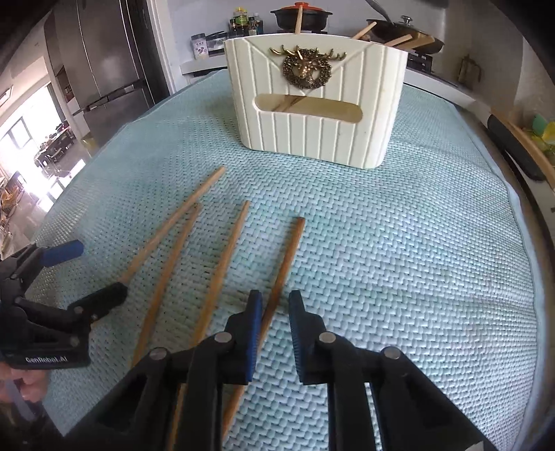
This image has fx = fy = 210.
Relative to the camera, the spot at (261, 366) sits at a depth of 4.2in.
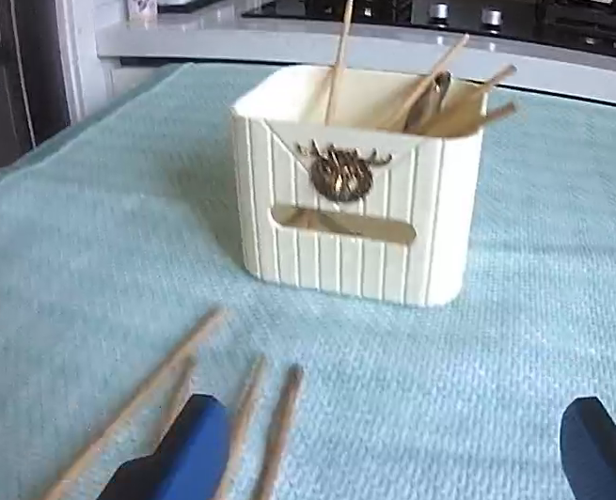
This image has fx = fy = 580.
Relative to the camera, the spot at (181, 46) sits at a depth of 35.6in.
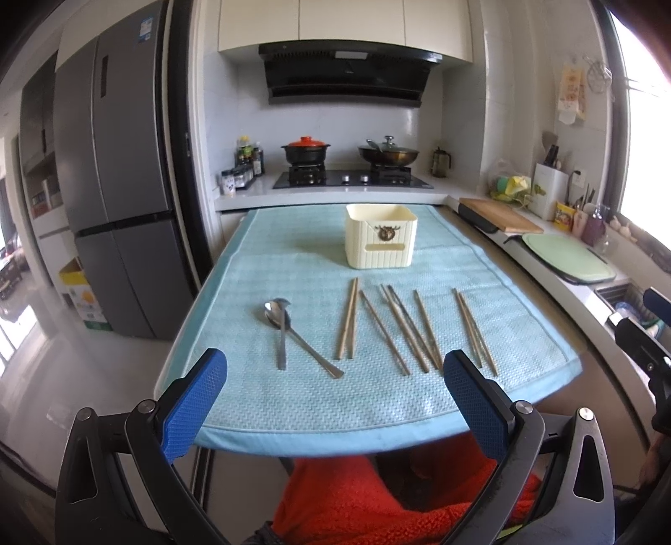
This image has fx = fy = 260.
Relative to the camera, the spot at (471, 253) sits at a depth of 27.7in.
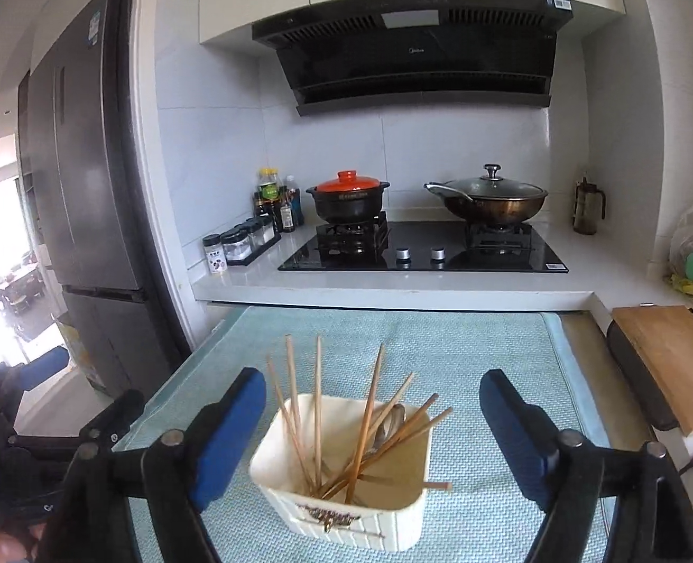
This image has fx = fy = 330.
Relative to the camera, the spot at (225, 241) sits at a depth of 35.6in.
